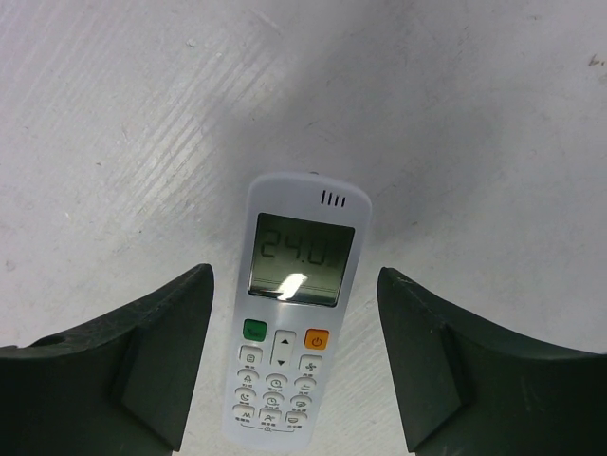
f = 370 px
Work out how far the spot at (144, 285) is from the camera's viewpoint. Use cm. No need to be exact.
17 cm
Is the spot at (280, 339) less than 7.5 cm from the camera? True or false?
false
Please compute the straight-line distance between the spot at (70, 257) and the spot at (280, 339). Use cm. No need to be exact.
10 cm
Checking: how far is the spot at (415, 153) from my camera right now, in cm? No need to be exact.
15 cm
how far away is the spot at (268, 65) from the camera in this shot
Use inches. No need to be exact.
5 in
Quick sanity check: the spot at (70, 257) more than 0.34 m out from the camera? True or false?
false
